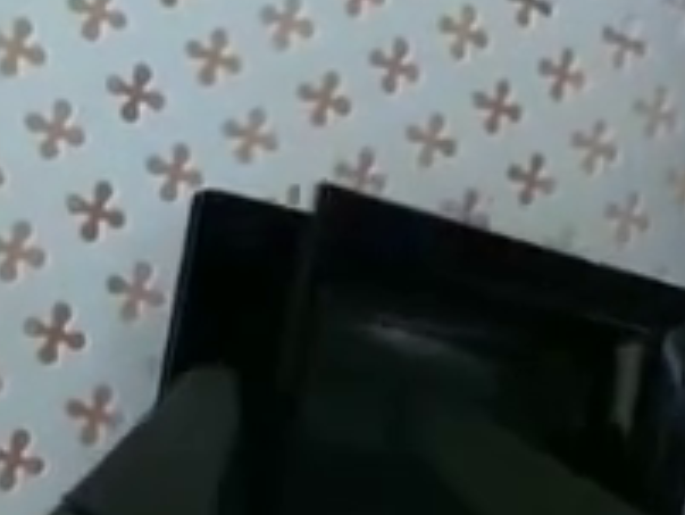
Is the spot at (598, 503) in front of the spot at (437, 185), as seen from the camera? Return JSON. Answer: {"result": true}
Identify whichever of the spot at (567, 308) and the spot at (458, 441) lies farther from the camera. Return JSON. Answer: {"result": "spot at (567, 308)"}
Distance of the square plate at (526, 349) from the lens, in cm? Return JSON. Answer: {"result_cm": 13.1}
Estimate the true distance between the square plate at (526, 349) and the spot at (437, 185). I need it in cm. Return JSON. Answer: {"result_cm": 3.0}
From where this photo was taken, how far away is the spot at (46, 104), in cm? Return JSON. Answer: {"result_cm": 13.4}
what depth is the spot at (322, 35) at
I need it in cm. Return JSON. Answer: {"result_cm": 14.6}
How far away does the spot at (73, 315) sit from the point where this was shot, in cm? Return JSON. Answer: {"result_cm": 13.4}
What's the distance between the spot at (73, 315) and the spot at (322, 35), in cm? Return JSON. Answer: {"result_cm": 4.9}
